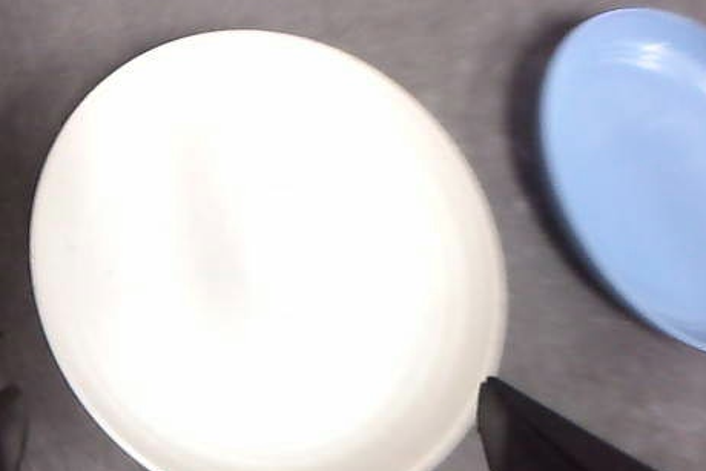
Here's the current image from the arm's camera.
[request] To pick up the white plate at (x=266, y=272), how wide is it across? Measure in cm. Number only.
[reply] 20.2
